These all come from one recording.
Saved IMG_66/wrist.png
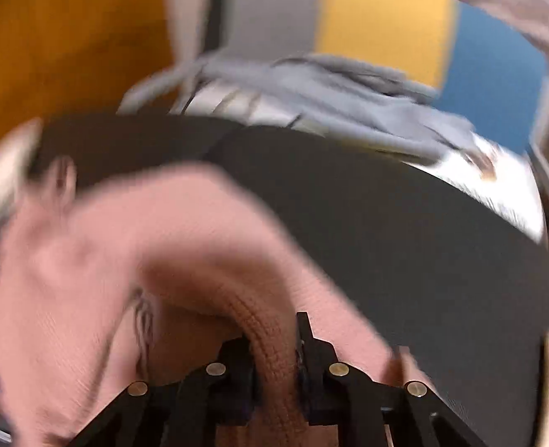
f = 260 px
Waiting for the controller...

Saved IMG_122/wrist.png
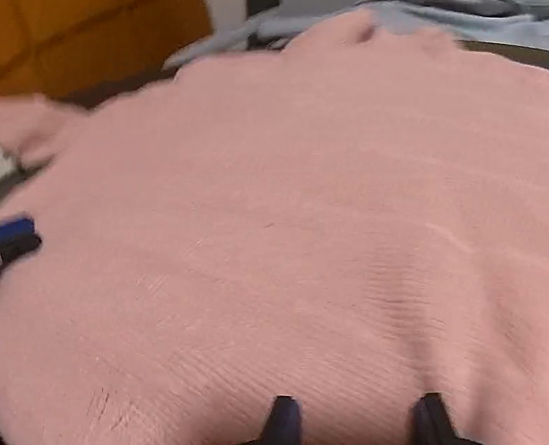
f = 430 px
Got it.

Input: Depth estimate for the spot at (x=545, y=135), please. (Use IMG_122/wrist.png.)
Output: 0.232 m.
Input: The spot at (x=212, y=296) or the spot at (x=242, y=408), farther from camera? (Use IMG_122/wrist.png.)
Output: The spot at (x=212, y=296).
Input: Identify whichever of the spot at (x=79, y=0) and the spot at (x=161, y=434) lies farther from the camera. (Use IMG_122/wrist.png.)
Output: The spot at (x=79, y=0).
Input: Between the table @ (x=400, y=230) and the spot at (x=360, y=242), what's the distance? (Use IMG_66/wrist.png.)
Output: 0.048 m.
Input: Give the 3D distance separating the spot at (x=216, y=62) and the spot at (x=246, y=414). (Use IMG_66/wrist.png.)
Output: 1.015 m.
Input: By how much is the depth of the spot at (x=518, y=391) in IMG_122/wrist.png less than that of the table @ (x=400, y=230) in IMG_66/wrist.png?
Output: 0.115 m.
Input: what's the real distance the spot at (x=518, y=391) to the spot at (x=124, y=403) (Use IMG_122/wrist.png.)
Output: 0.148 m.
